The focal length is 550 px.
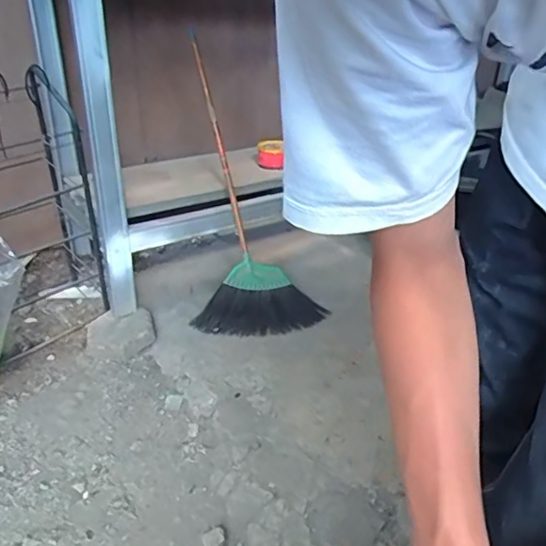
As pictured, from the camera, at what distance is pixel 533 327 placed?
2.159 ft

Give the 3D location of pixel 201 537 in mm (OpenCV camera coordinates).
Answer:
(-148, 550, 1153)

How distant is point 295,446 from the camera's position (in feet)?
4.318

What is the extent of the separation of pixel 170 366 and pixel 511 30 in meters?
1.439

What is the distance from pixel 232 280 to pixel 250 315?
0.130 meters

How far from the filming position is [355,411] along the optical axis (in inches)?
55.90

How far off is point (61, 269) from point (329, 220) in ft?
5.592

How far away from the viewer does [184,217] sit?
1697 mm

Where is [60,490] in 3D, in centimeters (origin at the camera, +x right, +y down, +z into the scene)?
(-48.4, 49.7, 126.4)

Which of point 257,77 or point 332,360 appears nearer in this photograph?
point 332,360

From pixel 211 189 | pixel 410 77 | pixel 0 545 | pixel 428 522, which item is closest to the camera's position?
pixel 410 77

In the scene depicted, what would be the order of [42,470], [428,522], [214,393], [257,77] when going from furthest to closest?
[257,77], [214,393], [42,470], [428,522]

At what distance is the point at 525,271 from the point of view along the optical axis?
61.8 centimetres

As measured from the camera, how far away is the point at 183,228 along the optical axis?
169.9 centimetres

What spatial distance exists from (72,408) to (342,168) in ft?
4.362

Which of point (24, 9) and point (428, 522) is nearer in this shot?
point (428, 522)

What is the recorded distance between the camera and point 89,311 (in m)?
1.771

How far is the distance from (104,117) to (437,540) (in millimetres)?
1278

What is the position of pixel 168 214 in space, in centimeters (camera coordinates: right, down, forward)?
(-31.3, -17.7, 166.9)

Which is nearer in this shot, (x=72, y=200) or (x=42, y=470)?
(x=42, y=470)

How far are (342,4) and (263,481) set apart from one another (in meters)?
1.146

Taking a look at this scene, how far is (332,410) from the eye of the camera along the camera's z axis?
4.690 ft

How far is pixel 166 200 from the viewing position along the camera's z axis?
1686 mm
